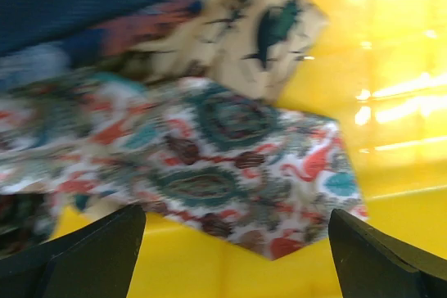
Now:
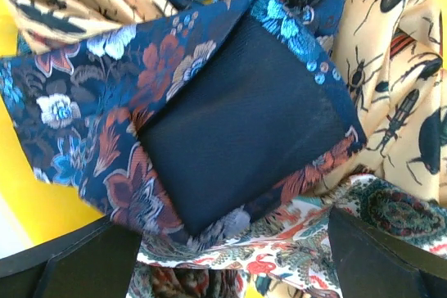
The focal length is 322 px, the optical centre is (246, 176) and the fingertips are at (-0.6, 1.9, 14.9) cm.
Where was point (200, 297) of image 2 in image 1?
out of view
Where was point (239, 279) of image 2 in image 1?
[49, 196]
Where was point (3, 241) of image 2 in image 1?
out of view
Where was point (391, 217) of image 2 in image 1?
[229, 121]
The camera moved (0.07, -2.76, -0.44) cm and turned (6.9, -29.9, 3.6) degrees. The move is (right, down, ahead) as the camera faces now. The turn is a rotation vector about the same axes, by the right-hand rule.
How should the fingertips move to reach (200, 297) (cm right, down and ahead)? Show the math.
Same point in image 1: out of view, so can't triangulate
Depth ≈ 19.4 cm
Right of the camera = (x - centre x) × depth / focal length = (200 - 246) × 19.4 / 322 = -2.8 cm
Down from the camera = (y - centre y) × depth / focal length = (297 - 176) × 19.4 / 322 = 7.3 cm
From the fingertips = (right, down, depth) - fingertips = (-2.8, 7.3, 19.4) - (-0.6, 1.9, 14.9) = (-2.2, 5.4, 4.5) cm
Would the fingertips close on that exact spot? no
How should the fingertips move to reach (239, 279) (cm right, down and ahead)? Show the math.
Same point in image 1: (49, 196)
Lens distortion: small
Corrected for the turn = (49, 196) rotated by (-6.9, 29.9, -3.6) degrees = (238, 236)
Shift in y = 236 - 279 = -43 px
Pixels from centre = 236 - 176 = 60 px
Depth = (focal length × move down - pixels from centre × move ahead) / shift = (322 × (-2.76) - 60 × (-0.44)) / (-43) = (-888.72 - (-26.4)) / (-43) = -862.32 / (-43) = 20.1 cm
Right of the camera = (x - centre x) × depth / focal length = (239 - 246) × 20.1 / 322 = -0.4 cm
Down from the camera = (y - centre y) × depth / focal length = (279 - 176) × 20.1 / 322 = 6.4 cm
From the fingertips = (right, down, depth) - fingertips = (-0.4, 6.4, 20.1) - (-0.6, 1.9, 14.9) = (0.2, 4.5, 5.2) cm
Would the fingertips close on that exact spot? no
